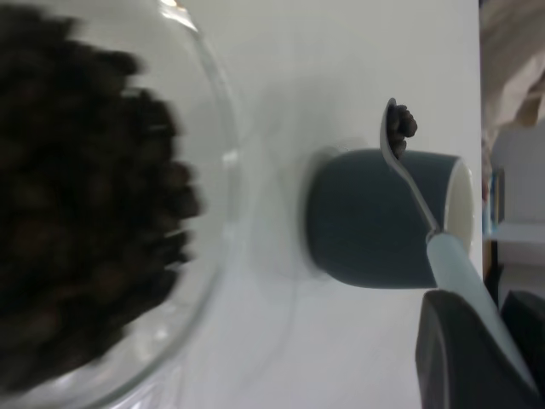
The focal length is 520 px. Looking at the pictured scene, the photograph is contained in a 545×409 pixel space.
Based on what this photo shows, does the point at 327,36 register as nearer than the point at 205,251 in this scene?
No

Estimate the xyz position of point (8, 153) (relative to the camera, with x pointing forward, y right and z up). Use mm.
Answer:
(98, -50, 11)

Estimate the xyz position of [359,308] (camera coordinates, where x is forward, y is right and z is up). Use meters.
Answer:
(0.434, 0.068, -0.081)

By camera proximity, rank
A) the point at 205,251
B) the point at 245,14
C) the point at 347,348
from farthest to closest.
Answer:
the point at 347,348, the point at 245,14, the point at 205,251

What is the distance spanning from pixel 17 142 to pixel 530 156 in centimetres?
190.1

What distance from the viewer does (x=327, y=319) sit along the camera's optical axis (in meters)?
0.379

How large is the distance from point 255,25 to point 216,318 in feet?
0.529

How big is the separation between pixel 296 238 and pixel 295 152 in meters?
0.055

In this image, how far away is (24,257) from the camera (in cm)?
10.0

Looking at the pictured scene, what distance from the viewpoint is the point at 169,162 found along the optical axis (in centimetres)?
13.1

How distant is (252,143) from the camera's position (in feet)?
0.952

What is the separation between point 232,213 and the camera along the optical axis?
10.87 inches

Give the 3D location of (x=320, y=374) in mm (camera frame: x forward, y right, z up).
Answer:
(373, 30, -117)

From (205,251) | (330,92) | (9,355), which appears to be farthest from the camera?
(330,92)

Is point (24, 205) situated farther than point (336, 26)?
No

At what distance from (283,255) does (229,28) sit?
13.5 centimetres

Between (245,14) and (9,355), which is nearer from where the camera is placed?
(9,355)

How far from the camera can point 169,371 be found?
0.239 meters

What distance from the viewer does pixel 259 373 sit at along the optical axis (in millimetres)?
303

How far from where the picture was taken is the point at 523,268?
3.894 m

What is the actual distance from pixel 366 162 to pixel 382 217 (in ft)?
0.124

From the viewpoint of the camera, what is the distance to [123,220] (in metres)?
0.119

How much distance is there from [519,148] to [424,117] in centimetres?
137.1
